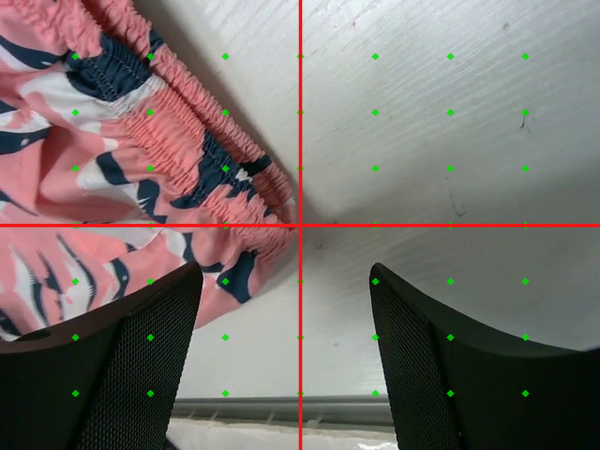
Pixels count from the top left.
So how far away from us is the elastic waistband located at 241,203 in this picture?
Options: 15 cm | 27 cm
15 cm
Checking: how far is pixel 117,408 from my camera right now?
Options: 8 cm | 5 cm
8 cm
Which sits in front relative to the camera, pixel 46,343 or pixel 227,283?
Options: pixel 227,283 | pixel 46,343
pixel 46,343
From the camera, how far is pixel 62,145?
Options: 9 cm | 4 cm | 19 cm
19 cm
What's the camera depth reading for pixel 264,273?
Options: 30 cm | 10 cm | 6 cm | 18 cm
18 cm
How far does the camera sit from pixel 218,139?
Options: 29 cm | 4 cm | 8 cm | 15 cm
15 cm
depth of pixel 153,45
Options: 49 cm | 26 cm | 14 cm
14 cm
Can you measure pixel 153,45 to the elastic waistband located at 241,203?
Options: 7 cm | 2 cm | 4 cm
7 cm
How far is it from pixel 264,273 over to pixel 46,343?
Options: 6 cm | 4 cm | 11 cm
11 cm
